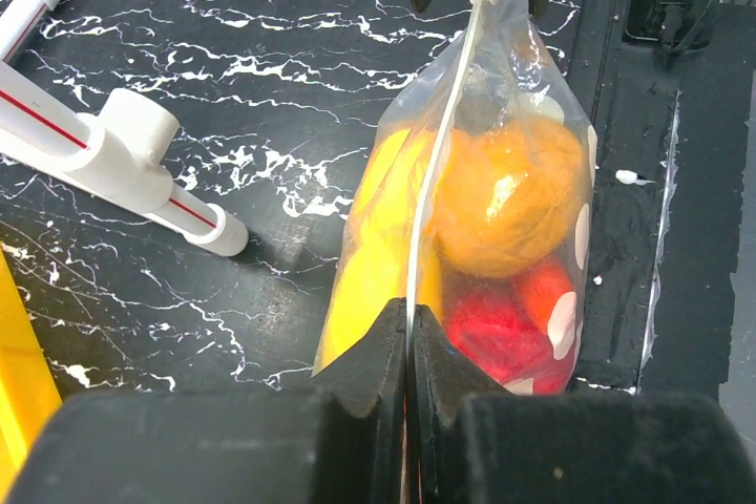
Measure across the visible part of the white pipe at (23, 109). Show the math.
Physical span ~ 2.4 cm
Opposite edges: (9, 132), (39, 87)
Span in pixels = sqrt((39 - 9)**2 + (132 - 87)**2) = 54 px
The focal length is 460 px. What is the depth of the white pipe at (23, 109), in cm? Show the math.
Depth = focal length * physical span / span in pixels = 460 * 2.4 / 54 = 20.4 cm
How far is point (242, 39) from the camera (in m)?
0.466
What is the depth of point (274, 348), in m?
0.367
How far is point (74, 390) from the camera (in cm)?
38.2
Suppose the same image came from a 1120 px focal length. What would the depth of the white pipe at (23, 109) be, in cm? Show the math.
Depth = focal length * physical span / span in pixels = 1120 * 2.4 / 54 = 49.8 cm
